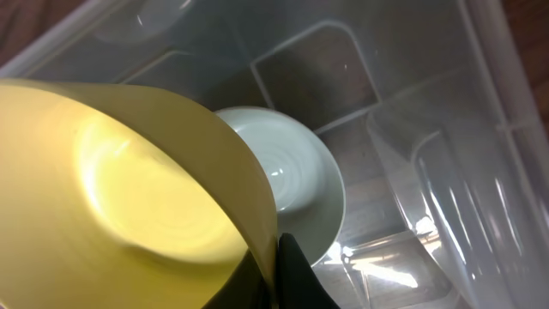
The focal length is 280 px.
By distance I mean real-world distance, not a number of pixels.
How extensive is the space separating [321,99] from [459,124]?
9.9 centimetres

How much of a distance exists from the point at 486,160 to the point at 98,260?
25.0 centimetres

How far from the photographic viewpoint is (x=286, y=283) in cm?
6.1

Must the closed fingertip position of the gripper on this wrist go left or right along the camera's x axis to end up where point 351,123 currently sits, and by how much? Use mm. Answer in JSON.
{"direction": "right", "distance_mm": 60}

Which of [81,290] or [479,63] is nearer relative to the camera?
[81,290]

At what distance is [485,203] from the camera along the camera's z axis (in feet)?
0.672

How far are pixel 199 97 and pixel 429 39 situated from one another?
0.175 m

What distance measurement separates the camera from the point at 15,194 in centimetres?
11.3

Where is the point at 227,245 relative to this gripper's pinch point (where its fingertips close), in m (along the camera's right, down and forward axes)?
(-0.021, 0.009, 0.037)

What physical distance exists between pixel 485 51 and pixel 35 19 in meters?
0.360

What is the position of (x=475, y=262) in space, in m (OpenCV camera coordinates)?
(0.160, 0.086, 0.217)

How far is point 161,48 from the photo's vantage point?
22.8 centimetres

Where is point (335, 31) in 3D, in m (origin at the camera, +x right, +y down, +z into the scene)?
(0.045, -0.087, 0.197)

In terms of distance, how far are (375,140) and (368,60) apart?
0.058 m

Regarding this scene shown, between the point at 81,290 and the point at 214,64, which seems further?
the point at 214,64

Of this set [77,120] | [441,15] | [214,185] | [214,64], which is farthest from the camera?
[214,64]

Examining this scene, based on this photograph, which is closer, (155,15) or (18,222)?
(18,222)

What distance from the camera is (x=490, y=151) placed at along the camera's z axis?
0.196 meters

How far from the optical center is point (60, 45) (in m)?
0.247

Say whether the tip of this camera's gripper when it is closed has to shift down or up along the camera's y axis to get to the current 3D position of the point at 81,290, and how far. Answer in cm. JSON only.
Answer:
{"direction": "down", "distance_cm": 2.6}

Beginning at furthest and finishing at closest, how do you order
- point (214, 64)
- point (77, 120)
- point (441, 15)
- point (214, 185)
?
1. point (214, 64)
2. point (441, 15)
3. point (77, 120)
4. point (214, 185)

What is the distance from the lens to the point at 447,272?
0.733ft

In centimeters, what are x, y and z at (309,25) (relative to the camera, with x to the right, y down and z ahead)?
(2.7, -9.2, 20.0)

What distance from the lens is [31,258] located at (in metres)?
0.116

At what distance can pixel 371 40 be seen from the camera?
195mm

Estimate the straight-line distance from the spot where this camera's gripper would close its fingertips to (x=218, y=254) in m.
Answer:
0.049
